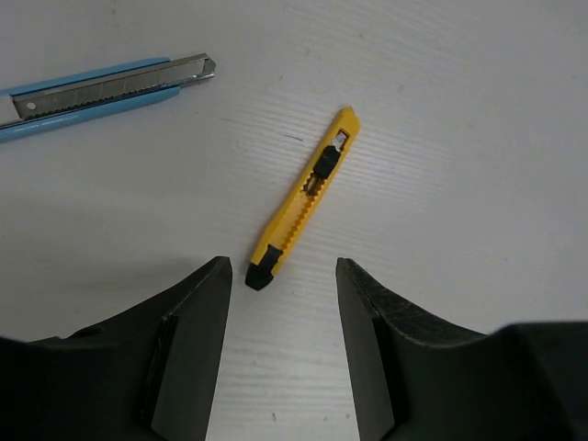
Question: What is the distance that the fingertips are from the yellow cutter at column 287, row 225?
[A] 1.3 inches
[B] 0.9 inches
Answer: A

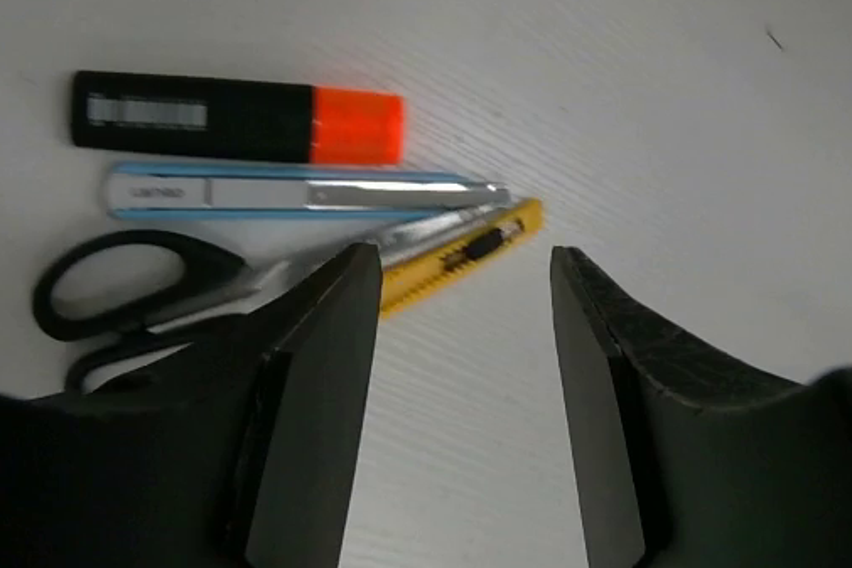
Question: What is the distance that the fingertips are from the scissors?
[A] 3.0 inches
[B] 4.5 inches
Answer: B

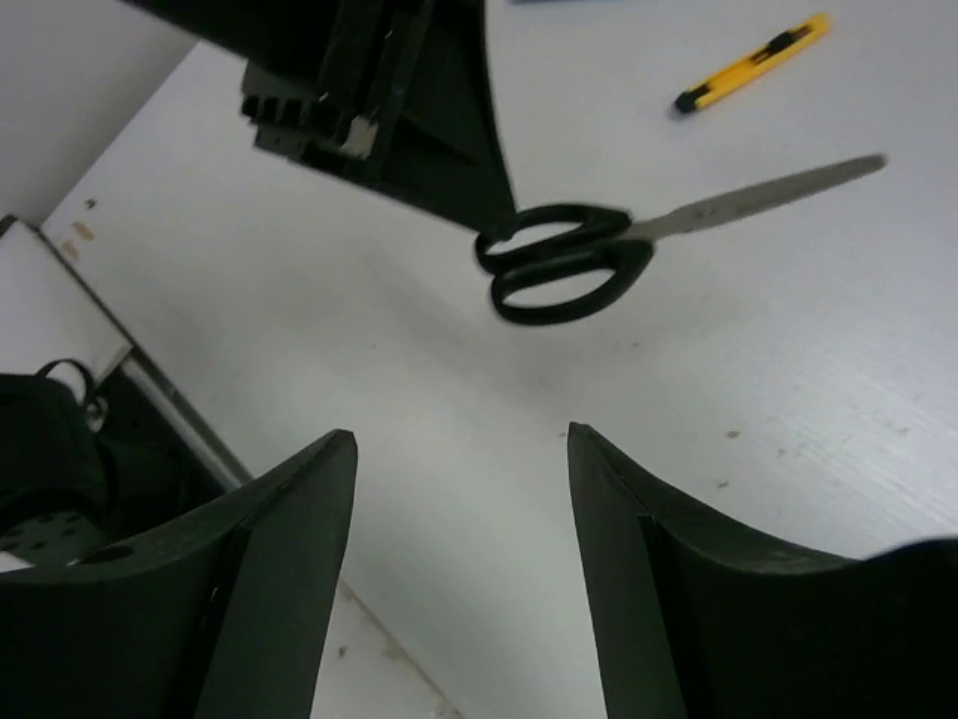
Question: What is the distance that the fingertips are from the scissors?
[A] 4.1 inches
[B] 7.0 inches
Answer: A

